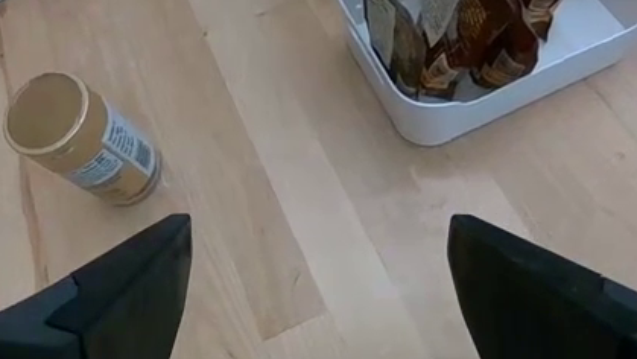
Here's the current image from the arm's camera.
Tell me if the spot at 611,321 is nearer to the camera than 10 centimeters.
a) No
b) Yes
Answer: b) Yes
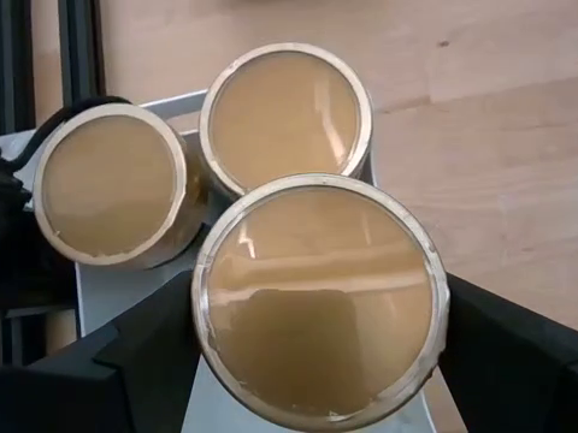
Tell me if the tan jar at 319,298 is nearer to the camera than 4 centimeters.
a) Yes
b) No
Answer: b) No
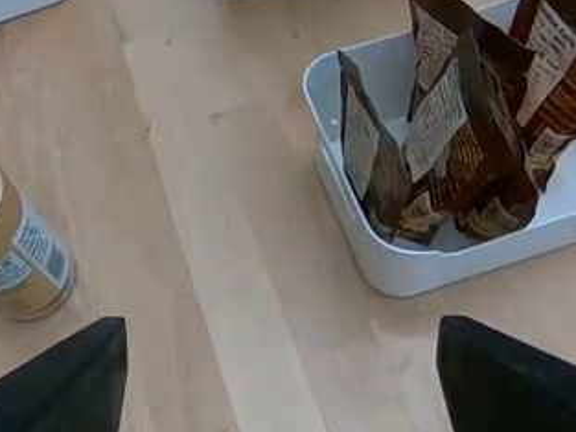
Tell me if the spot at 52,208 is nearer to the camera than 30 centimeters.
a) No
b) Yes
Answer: a) No
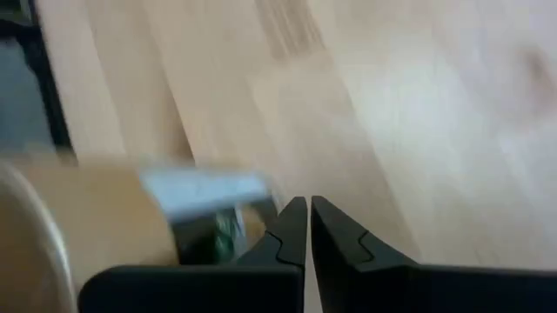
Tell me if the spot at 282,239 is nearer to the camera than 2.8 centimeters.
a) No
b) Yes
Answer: a) No
